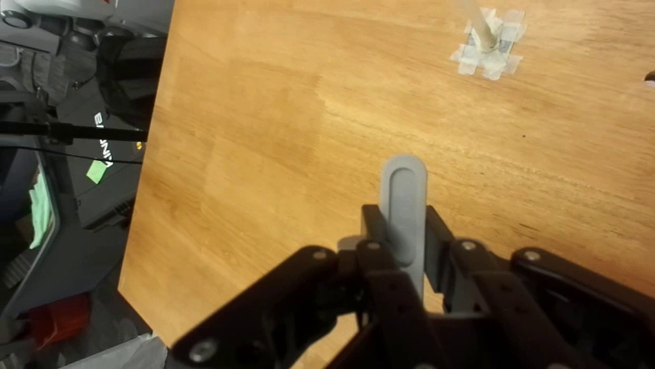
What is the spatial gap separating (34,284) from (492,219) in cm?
205.8

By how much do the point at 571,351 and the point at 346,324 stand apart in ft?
0.92

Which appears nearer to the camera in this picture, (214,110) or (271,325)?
(271,325)

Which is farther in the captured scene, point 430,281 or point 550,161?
point 550,161

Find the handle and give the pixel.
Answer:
(404, 195)

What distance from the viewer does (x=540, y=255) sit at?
0.12m

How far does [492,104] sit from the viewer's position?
26.9cm

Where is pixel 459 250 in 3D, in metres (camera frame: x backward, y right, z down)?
(-0.126, 0.044, 0.021)

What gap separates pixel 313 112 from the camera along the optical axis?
36.5cm

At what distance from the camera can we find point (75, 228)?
1.52 metres

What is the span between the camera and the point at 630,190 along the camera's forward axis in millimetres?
223

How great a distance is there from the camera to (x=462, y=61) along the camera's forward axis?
28.1 cm

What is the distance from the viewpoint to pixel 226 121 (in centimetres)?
44.2

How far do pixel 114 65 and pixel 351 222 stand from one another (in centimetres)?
120.6

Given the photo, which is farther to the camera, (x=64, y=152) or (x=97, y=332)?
(x=97, y=332)

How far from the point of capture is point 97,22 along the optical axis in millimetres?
1376

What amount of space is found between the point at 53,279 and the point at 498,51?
2116 millimetres

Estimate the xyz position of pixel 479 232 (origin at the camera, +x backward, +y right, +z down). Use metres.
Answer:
(-0.274, 0.110, 0.033)
